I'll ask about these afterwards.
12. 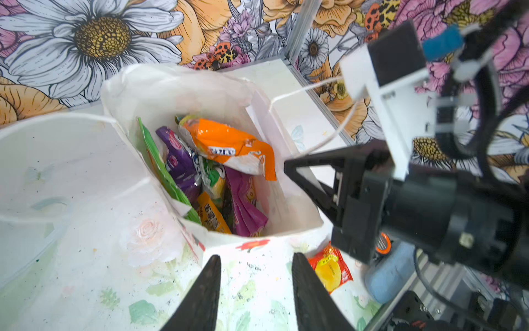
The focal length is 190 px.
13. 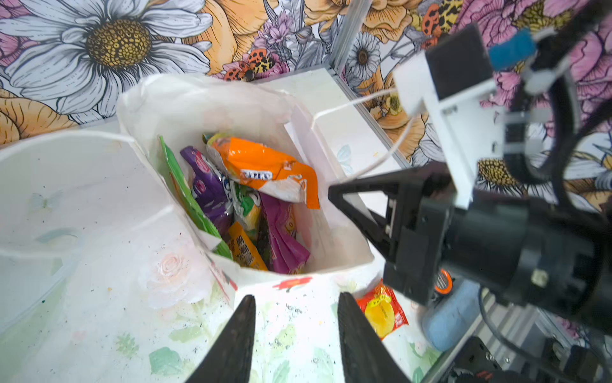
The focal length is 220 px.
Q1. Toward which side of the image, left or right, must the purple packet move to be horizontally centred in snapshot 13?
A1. Right.

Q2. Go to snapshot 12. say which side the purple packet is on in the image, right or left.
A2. Left.

